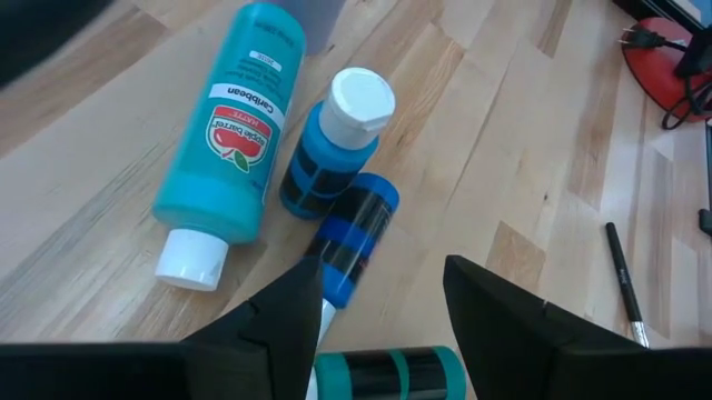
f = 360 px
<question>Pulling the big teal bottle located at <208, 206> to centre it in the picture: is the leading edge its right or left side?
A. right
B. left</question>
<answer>A</answer>
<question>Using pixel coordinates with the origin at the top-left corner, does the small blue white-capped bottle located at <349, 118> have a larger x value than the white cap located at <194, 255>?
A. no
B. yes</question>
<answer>B</answer>
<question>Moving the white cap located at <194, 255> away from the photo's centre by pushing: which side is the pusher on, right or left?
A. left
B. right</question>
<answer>B</answer>
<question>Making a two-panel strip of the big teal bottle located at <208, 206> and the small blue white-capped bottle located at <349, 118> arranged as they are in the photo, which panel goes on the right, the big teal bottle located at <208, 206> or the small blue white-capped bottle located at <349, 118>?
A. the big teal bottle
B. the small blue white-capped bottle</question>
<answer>B</answer>
